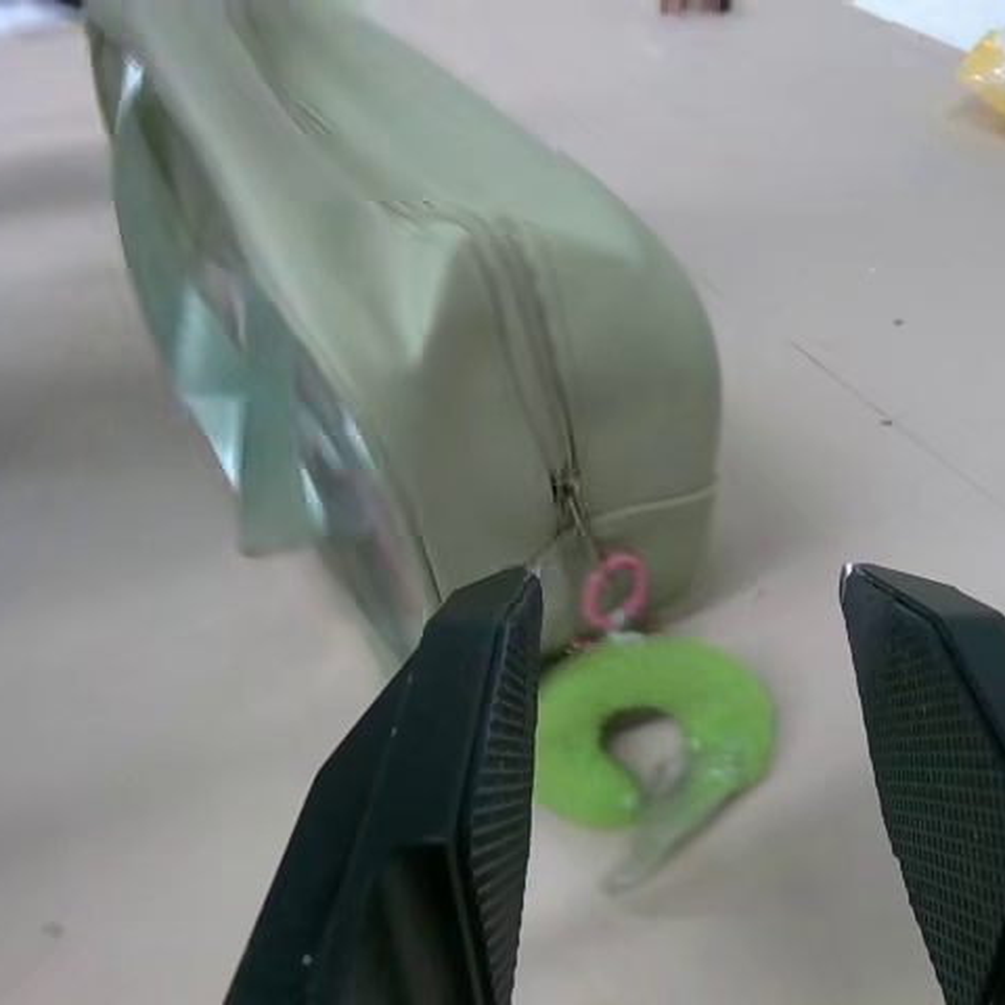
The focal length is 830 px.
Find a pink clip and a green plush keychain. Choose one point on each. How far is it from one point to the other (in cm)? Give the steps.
Pink clip: at (627, 564), depth ≈ 22.3 cm
Green plush keychain: at (681, 679), depth ≈ 23.5 cm
Difference in the image plane ≈ 3.7 cm
Depth difference = 23.5 − 22.3 = 1.2 cm
Straight-line distance = √(difference in the image plane² + depth difference²) = √(3.7² + 1.2²) = 3.9 cm
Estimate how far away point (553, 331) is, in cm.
17.8
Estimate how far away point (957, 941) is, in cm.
7.0
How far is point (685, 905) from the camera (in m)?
0.201
